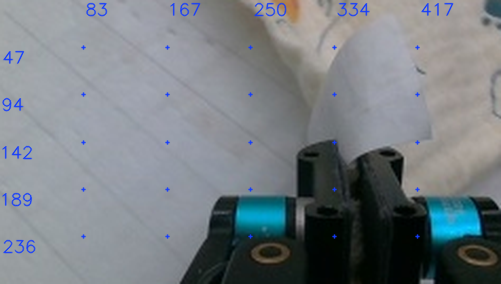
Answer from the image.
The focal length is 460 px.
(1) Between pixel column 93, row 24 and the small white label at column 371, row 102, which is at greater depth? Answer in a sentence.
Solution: Pixel column 93, row 24 lies farther out.
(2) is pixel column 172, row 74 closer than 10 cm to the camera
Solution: no
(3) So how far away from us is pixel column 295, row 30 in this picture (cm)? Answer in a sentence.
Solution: It's 15.4 cm away.
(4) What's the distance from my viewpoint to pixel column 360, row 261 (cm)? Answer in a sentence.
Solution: The camera is 8.3 cm from pixel column 360, row 261.
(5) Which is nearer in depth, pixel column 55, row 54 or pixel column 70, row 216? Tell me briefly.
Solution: Closer: pixel column 70, row 216
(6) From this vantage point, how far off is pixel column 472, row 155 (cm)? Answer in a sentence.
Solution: That's 13.1 cm.
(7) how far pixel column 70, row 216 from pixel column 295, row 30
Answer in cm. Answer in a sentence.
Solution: My estimate is 8.9 cm.
